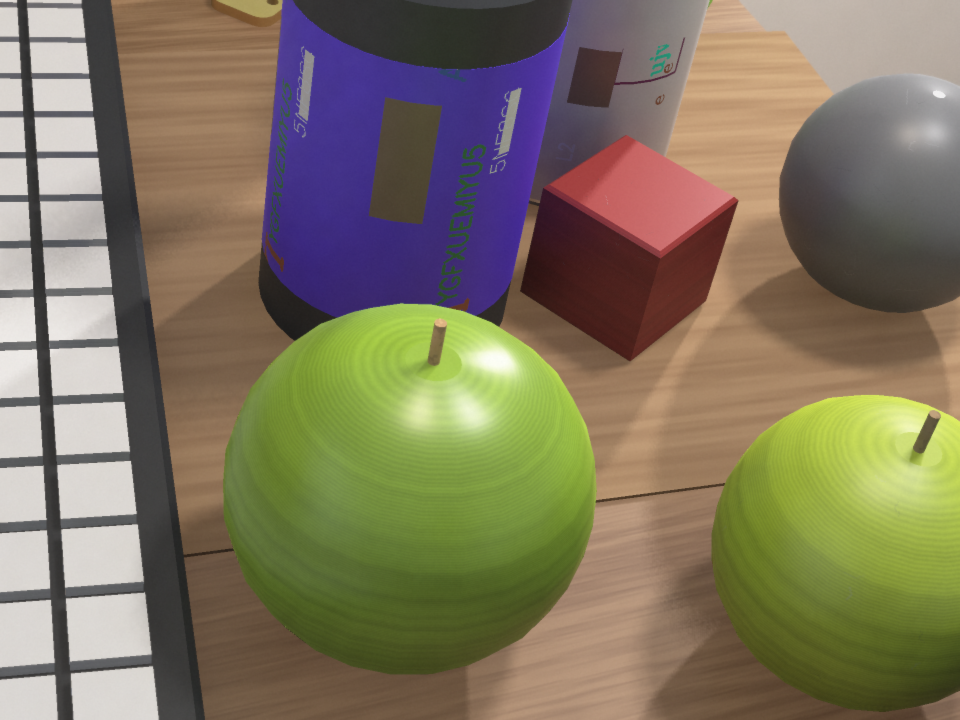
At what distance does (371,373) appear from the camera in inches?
12.88

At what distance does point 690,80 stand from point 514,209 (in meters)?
0.169

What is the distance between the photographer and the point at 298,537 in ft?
1.056

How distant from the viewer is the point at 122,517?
364mm

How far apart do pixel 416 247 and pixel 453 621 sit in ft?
0.370

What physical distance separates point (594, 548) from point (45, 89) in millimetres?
207

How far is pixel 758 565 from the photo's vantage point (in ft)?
1.145

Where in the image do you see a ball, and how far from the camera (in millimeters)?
(879, 193), 440 millimeters

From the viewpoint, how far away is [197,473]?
1.302ft

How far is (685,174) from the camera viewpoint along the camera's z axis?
1.487ft

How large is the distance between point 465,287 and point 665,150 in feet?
0.357

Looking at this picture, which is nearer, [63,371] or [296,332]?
[63,371]

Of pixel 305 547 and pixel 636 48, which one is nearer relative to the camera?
pixel 305 547

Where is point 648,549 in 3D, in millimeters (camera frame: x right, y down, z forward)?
(41, 46, 403)

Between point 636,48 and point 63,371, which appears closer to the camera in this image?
point 63,371

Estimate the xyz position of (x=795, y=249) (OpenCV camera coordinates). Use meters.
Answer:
(0.089, -0.031, 0.470)

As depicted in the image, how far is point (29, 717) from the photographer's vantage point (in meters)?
0.322

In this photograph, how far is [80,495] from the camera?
0.365m
